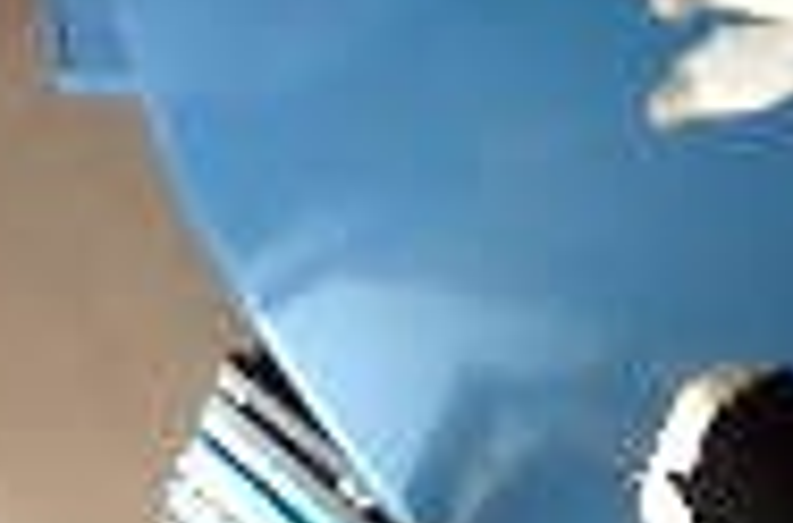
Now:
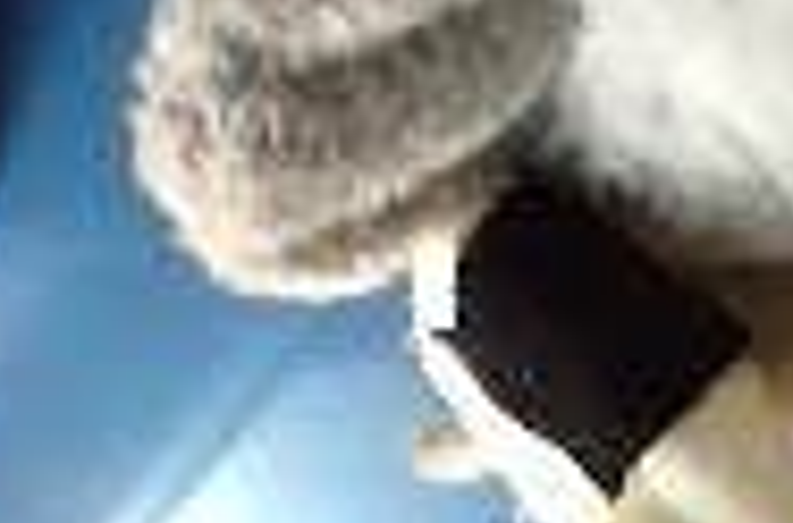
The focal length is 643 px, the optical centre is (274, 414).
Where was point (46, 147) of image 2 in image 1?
out of view
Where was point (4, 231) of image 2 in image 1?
out of view
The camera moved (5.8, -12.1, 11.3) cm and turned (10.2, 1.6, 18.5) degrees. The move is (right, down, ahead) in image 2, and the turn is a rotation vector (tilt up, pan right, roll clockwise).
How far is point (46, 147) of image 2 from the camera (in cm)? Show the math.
Match in image 1: out of view, so can't triangulate
Depth by eye ~ 11.4 cm
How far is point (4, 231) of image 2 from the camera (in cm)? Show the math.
Match in image 1: out of view, so can't triangulate
Depth by eye ~ 12.9 cm
